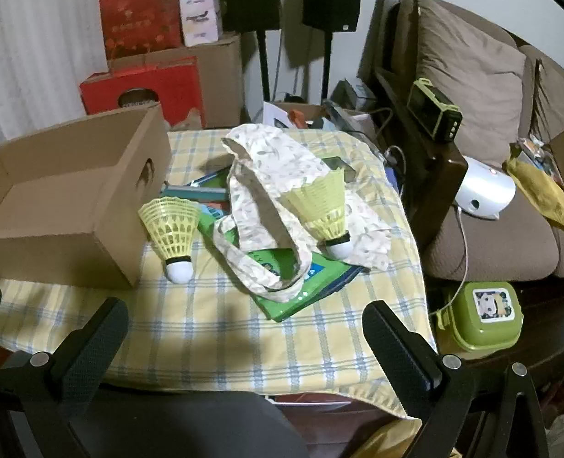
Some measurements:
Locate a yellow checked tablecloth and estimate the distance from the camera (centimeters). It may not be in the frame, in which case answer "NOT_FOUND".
(216,326), 23.3 centimeters
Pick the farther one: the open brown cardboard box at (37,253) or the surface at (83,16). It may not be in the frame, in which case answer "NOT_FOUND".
the surface at (83,16)
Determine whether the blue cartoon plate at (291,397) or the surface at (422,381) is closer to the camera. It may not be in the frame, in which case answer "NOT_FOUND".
NOT_FOUND
